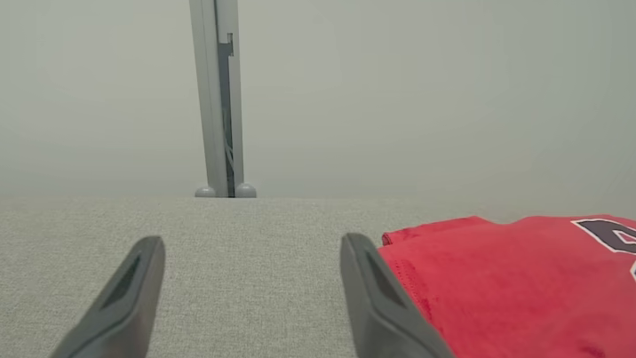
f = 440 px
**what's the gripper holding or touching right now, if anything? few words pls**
Nothing held between the fingers

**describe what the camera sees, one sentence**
Two grey gripper fingers reach over a grey textured surface with a red garment lying on the right and a grey metal post standing at the back against a pale wall.

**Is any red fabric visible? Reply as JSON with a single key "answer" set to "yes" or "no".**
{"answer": "yes"}

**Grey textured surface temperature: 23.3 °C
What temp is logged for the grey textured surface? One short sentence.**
The grey textured surface is logged at 23.3 °C.

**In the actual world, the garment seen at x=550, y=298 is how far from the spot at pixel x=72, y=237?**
40.0 cm

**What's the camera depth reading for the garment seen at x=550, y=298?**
27.7 cm

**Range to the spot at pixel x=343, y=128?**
77.4 cm

